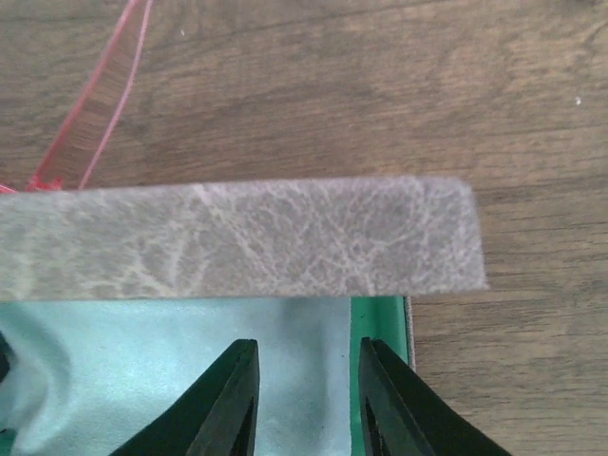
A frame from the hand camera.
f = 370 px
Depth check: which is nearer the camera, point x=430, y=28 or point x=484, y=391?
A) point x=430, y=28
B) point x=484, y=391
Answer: B) point x=484, y=391
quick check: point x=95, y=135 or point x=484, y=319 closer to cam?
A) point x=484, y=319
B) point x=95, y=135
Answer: A) point x=484, y=319
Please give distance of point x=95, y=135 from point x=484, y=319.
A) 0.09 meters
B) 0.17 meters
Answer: B) 0.17 meters
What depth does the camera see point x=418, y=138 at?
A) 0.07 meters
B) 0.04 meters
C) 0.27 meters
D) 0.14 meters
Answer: D) 0.14 meters
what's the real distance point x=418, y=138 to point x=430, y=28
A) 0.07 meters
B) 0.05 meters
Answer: B) 0.05 meters
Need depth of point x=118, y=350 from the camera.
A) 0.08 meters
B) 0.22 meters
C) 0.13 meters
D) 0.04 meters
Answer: C) 0.13 meters
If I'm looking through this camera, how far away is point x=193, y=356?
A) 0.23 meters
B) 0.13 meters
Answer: B) 0.13 meters
